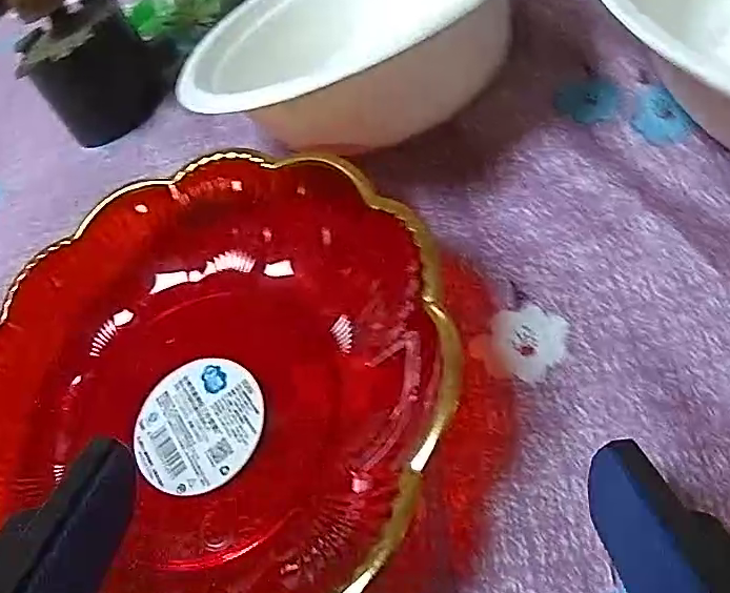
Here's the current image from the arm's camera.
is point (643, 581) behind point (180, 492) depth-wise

no

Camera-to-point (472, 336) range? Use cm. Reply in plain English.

16.4 centimetres.

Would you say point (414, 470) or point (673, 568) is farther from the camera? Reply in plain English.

Probably point (414, 470).

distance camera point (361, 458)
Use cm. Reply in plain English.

It's 14.9 centimetres away.

